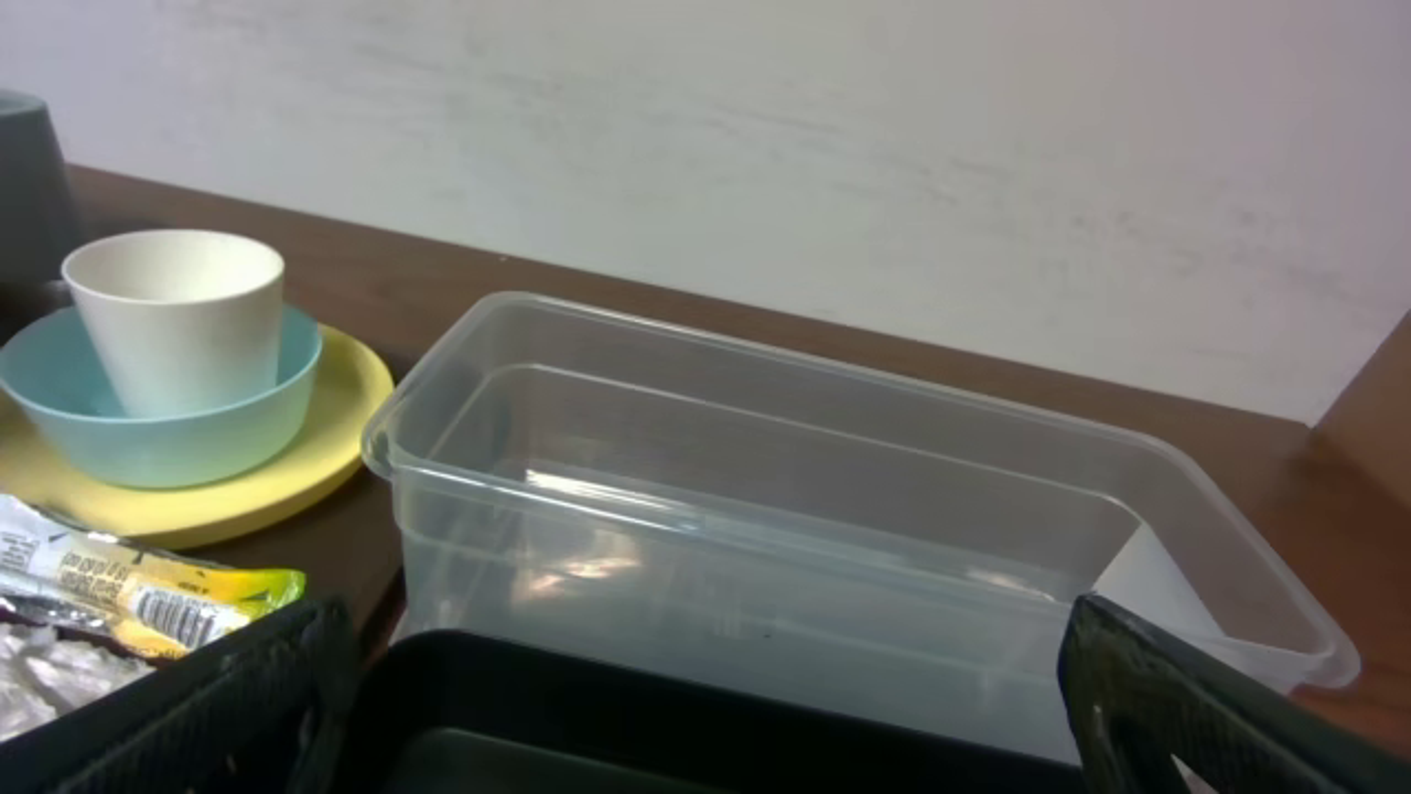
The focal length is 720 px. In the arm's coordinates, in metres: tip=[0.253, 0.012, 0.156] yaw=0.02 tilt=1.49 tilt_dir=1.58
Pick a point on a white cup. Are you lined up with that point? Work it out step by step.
White cup: at (203, 318)
Going straight down, the gripper lands: below the image
Offset right in the image: about -0.192 m
Offset up in the image: about 0.196 m
Image right, in the arm's axes = (cos(yaw), sin(yaw)) = (cos(0.02), sin(0.02)) = (1.000, 0.020)
Image up, in the arm's axes = (-sin(yaw), cos(yaw)) = (-0.020, 1.000)
Move = offset right * image right + offset up * image up = -0.192 * (1.000, 0.020) + 0.196 * (-0.020, 1.000) = (-0.196, 0.192) m
Target = tip + move = (0.253, 0.012) + (-0.196, 0.192) = (0.057, 0.204) m
Distance to move = sqrt((-0.196)^2 + 0.192^2) = 0.274 m
Lined up (within 0.02 m)? 0.274 >= 0.02, so no
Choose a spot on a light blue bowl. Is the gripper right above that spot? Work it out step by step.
Light blue bowl: at (179, 451)
Going straight down, the gripper lands: below the image
Offset right in the image: about -0.200 m
Offset up in the image: about 0.176 m
Image right, in the arm's axes = (cos(yaw), sin(yaw)) = (cos(0.02), sin(0.02)) = (1.000, 0.020)
Image up, in the arm's axes = (-sin(yaw), cos(yaw)) = (-0.020, 1.000)
Move = offset right * image right + offset up * image up = -0.200 * (1.000, 0.020) + 0.176 * (-0.020, 1.000) = (-0.204, 0.172) m
Target = tip + move = (0.253, 0.012) + (-0.204, 0.172) = (0.049, 0.184) m
Distance to move = sqrt((-0.204)^2 + 0.172^2) = 0.267 m
Lined up (within 0.02 m)? 0.267 >= 0.02, so no
